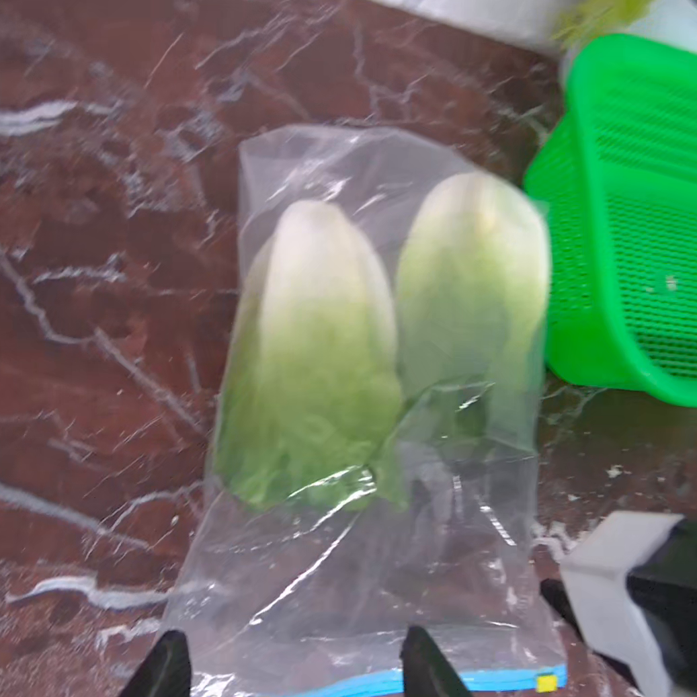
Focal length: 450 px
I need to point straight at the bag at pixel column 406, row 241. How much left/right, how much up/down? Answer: 69 mm right, then 41 mm up
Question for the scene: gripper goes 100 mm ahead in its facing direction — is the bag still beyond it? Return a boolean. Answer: True
